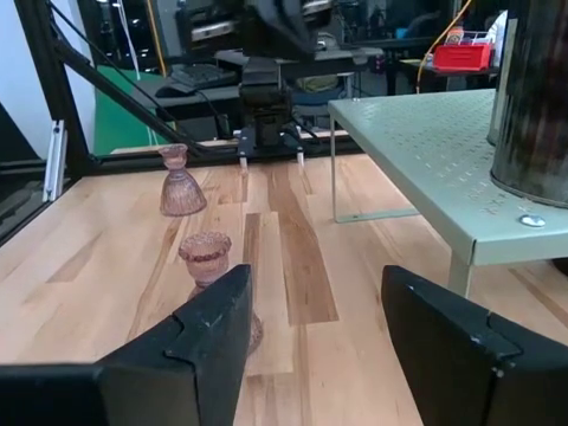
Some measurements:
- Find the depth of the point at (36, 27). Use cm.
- 60.9 cm.
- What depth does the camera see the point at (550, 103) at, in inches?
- 6.2 in.
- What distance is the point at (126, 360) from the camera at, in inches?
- 2.3 in.
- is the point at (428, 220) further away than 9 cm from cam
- Yes.
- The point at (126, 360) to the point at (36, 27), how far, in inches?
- 29.0 in.
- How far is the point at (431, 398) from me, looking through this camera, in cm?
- 7.9 cm.
